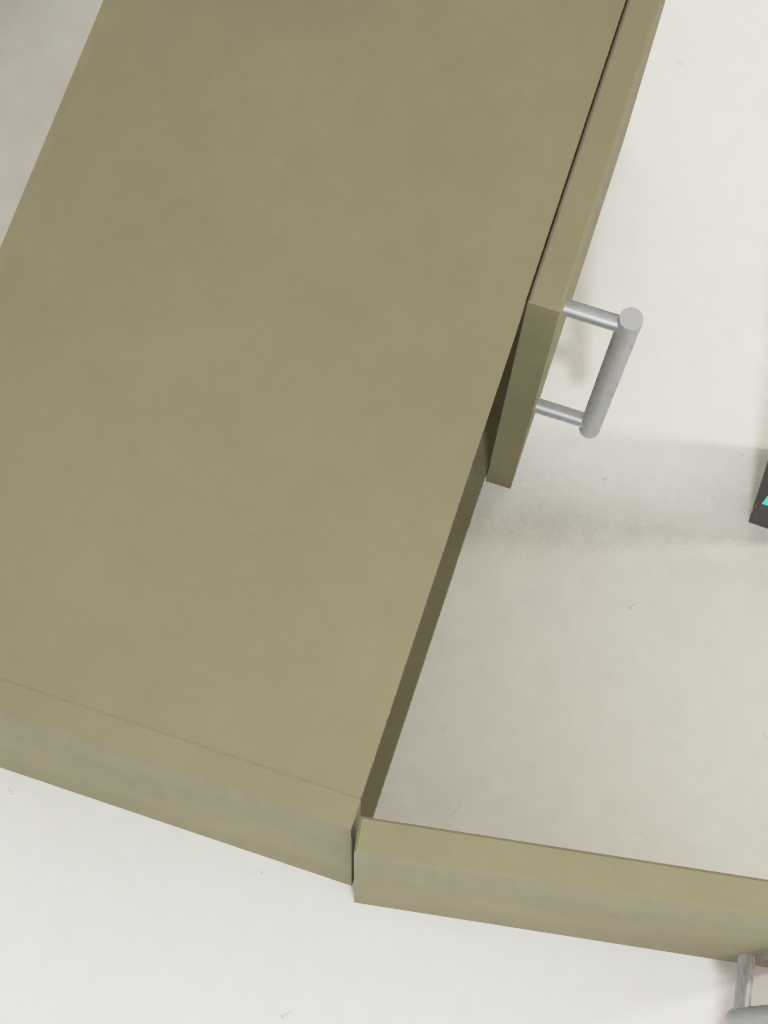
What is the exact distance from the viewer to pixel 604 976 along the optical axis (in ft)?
3.194

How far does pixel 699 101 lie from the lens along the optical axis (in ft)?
3.635

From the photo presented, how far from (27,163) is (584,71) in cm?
39.7

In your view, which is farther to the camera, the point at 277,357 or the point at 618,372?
the point at 618,372

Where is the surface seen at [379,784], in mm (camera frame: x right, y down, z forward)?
(-2, 141, 986)

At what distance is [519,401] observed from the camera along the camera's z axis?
0.906 meters

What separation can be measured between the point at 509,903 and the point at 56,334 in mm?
315

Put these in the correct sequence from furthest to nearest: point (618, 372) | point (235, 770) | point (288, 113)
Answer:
point (618, 372) → point (288, 113) → point (235, 770)

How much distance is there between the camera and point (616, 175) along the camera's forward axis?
43.08 inches

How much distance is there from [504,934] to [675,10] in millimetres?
542

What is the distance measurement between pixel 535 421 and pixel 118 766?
361 millimetres

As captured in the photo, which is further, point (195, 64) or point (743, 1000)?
point (743, 1000)

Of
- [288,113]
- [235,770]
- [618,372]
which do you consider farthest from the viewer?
[618,372]

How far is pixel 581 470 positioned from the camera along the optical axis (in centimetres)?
104.6

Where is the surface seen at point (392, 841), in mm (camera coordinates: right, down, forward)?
(3, 126, 729)

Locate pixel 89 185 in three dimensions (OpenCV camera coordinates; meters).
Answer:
(-0.123, -0.137, 0.801)

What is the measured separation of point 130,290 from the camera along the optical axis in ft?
2.588

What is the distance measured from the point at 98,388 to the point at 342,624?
140mm

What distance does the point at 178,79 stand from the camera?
2.674 feet

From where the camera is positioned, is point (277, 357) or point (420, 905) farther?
point (420, 905)

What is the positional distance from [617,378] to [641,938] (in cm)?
26.8

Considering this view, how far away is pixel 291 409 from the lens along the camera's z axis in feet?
2.545

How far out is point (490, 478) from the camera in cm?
103.3
